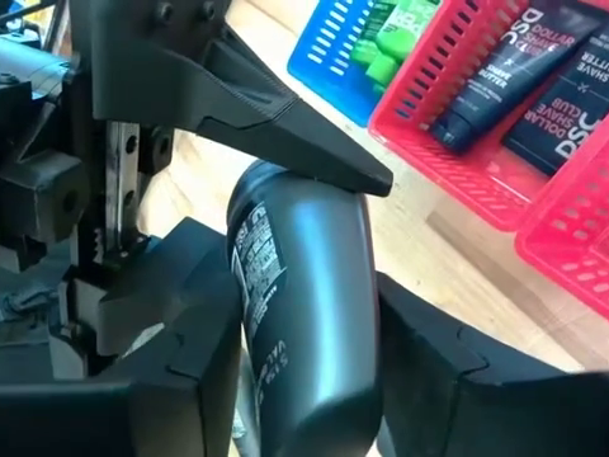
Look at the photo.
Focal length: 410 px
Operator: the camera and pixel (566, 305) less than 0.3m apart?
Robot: yes
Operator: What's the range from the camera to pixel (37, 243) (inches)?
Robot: 4.5in
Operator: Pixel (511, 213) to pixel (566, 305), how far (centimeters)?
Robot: 6.0cm
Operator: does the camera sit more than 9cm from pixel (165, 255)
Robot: yes
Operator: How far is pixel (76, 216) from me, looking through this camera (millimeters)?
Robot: 115mm
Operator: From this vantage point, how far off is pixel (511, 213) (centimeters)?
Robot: 22.1cm
